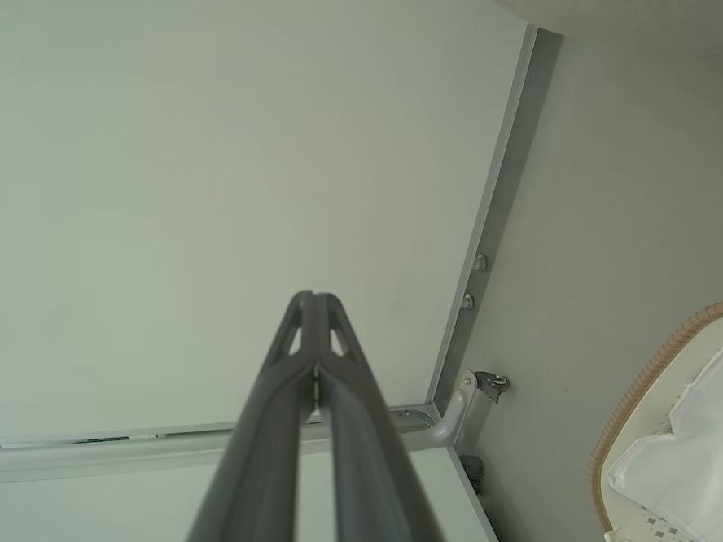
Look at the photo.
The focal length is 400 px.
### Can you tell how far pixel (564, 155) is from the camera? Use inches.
around 25.0 inches

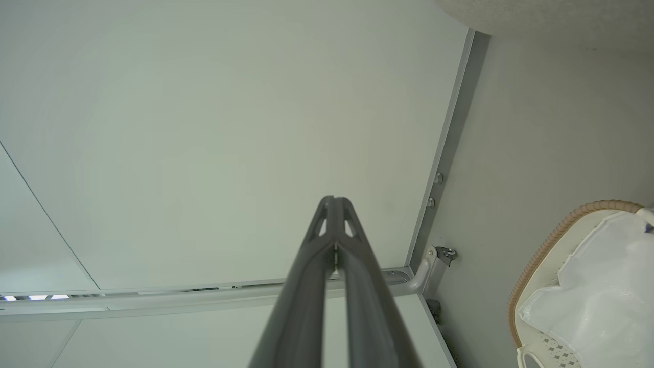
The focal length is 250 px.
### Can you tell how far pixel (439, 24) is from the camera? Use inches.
around 21.4 inches

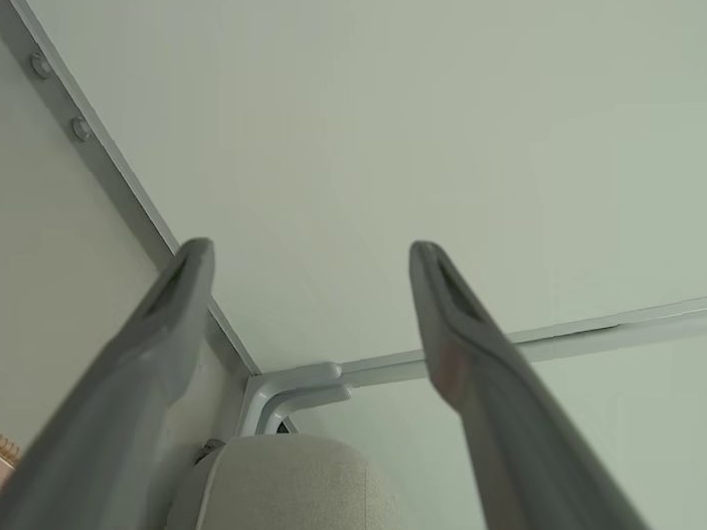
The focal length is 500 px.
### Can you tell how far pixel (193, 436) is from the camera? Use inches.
around 30.6 inches

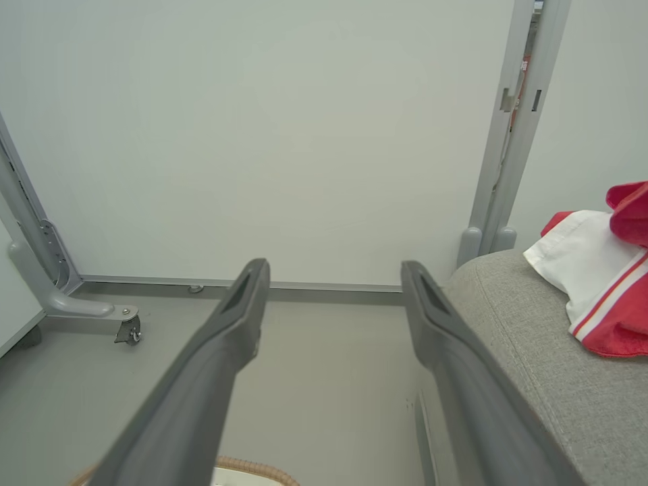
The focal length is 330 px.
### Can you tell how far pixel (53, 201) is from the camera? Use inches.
around 27.6 inches

